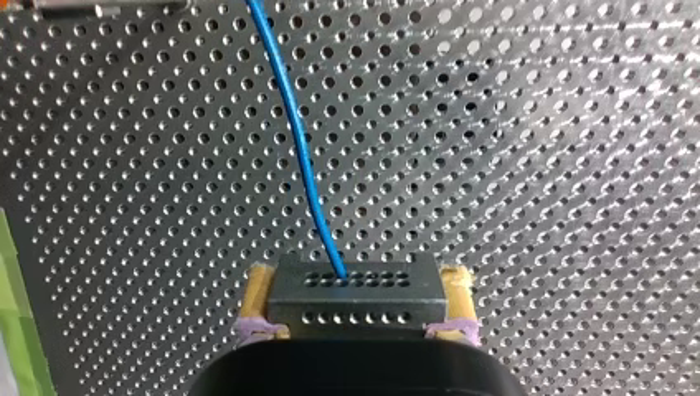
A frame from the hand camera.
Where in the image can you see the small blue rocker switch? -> Small blue rocker switch not found
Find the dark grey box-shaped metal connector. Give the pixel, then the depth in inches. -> x=355, y=296, 4.5 inches
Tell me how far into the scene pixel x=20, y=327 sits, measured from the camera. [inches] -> 19.3
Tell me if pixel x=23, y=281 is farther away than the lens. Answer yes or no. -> No lens in this image
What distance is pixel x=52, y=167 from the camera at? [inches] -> 16.2
